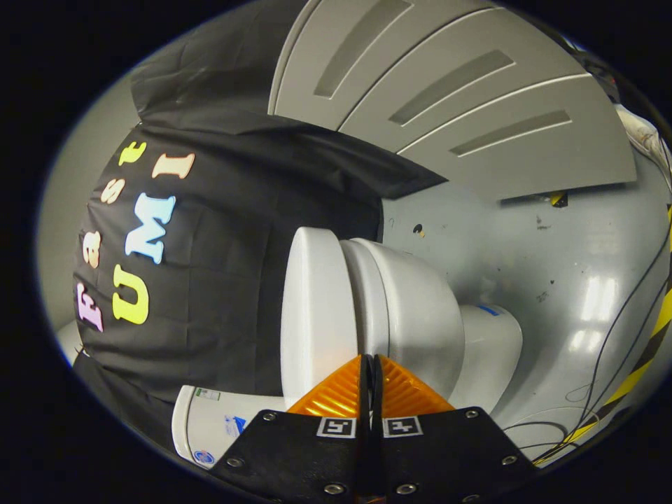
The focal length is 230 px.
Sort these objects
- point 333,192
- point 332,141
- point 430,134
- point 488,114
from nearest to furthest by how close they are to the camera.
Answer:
point 488,114, point 430,134, point 332,141, point 333,192

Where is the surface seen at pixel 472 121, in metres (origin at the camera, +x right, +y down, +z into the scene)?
(0.154, -0.186, 0.197)

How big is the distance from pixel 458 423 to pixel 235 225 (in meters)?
1.093

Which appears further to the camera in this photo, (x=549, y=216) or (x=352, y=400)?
(x=549, y=216)

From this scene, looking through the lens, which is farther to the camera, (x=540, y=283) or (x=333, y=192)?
(x=333, y=192)

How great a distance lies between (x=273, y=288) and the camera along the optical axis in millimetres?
985

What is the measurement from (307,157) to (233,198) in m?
0.422

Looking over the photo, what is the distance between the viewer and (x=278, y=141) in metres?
0.990

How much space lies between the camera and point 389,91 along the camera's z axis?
0.201 m

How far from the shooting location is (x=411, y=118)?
0.798 feet

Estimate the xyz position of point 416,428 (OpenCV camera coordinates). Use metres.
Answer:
(0.025, 0.073, 0.055)

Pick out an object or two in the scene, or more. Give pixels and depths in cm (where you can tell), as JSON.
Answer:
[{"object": "grey floor", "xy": [549, 265], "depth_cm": 29.1}, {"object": "tank", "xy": [213, 419]}, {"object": "pedestal", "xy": [491, 350]}, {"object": "lid", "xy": [312, 309]}, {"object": "grey panel", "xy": [452, 97], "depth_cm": 17.2}, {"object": "bowl", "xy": [417, 315]}]

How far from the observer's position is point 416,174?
2.761 feet

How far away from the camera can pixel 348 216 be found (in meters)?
1.107

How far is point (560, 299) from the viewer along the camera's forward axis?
0.833 feet

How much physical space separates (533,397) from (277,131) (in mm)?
1355

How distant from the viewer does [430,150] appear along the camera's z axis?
11.76 inches

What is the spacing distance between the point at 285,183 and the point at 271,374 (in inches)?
40.81
